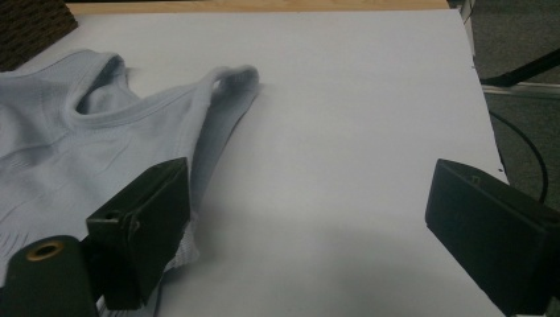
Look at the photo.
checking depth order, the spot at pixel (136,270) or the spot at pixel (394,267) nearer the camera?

The spot at pixel (136,270) is nearer.

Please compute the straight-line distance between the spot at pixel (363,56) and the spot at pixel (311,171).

Around 6.3 inches, point to point.

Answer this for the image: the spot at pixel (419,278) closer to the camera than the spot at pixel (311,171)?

yep

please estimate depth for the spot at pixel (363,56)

I'd say 12.0 inches.

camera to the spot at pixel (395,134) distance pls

That's 9.1 inches.

